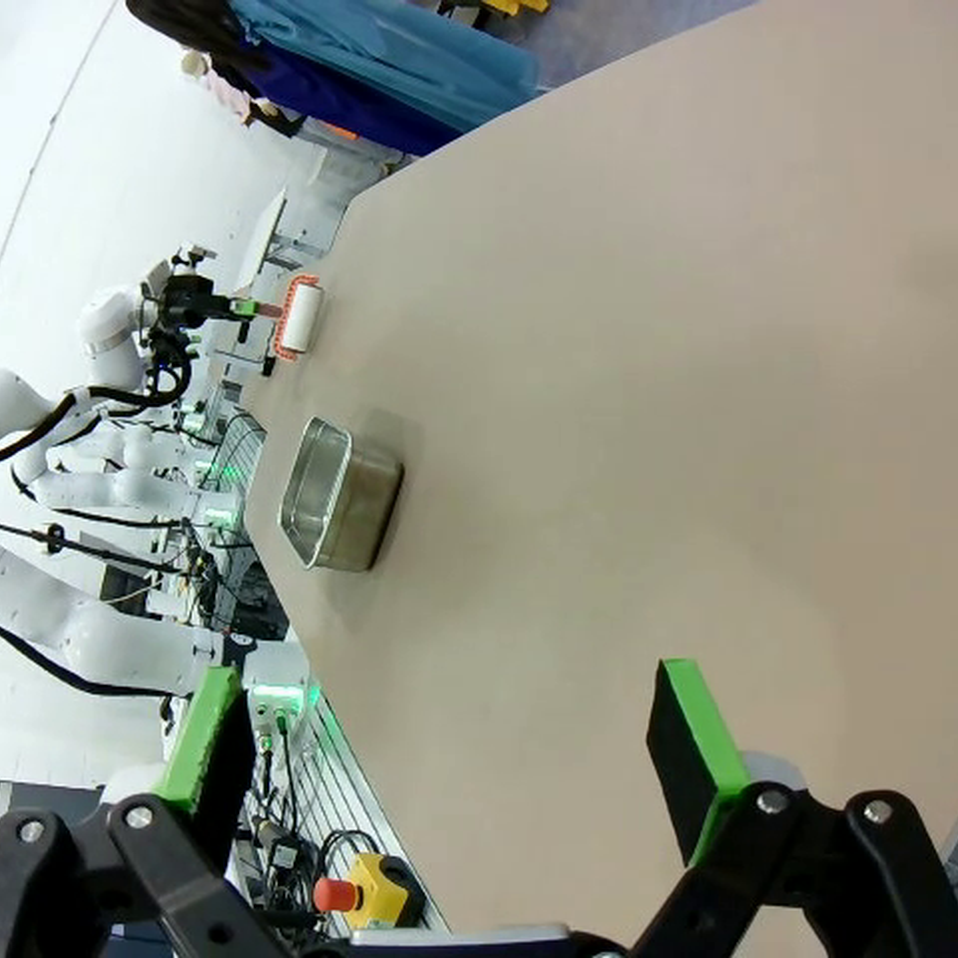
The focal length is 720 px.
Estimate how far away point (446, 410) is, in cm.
59.2
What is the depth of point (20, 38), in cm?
369.6
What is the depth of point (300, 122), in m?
4.630
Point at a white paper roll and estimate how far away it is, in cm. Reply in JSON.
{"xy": [306, 304], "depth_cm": 107.4}
